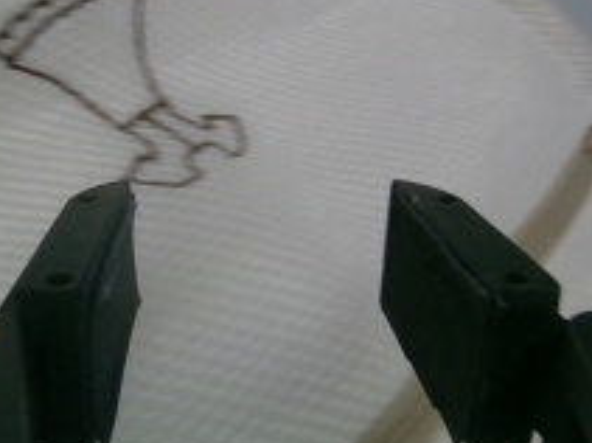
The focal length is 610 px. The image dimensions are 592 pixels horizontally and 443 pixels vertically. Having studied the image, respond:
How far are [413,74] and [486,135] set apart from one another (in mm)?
37

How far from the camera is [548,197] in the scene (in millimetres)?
249

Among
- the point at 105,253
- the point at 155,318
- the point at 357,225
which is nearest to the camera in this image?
the point at 105,253

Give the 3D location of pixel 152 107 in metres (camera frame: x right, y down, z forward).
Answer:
(-0.044, -0.035, 0.183)

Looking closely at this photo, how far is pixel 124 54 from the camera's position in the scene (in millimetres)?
185

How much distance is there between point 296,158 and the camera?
0.201 m

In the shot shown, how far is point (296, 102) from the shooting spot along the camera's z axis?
0.210m

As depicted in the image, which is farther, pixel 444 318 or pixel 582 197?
pixel 582 197

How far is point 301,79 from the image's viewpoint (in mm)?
215

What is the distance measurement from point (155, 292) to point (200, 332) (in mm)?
16

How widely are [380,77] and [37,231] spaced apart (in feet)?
0.458

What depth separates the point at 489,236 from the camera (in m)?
0.088

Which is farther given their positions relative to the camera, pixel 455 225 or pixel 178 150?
pixel 178 150

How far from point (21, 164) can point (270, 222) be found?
0.075 meters

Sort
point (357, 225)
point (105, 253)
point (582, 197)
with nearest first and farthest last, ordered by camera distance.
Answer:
point (105, 253) < point (357, 225) < point (582, 197)

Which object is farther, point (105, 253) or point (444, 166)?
point (444, 166)

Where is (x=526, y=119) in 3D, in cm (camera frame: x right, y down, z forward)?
(9.2, -4.2, 26.2)

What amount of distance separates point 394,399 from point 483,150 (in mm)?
108

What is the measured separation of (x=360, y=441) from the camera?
0.174m

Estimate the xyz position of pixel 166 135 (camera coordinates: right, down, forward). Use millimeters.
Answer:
(-40, -26, 182)

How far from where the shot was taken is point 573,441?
0.237 feet

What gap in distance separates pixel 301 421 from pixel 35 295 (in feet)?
0.372

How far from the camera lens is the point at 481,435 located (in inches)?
3.18
